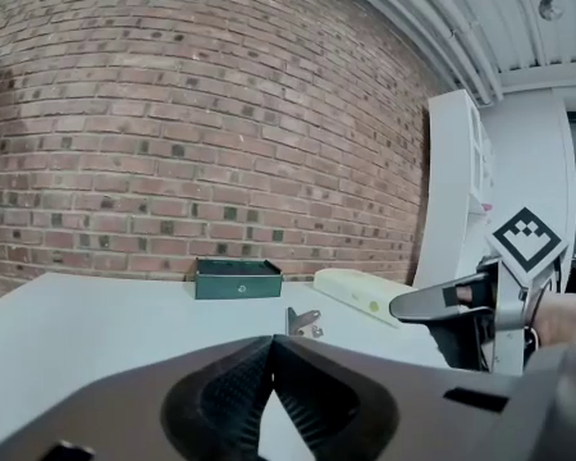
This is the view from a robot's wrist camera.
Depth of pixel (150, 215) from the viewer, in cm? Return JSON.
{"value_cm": 49.1}
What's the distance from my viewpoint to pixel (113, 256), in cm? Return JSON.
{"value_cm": 44.4}
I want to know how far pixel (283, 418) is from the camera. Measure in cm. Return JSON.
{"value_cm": 17.3}
